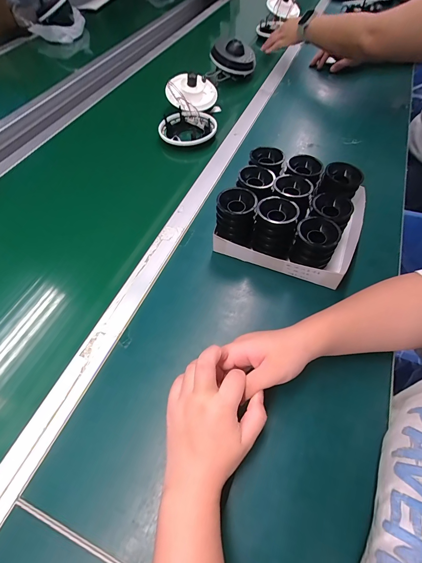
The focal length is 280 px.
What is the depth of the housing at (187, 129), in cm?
66.4
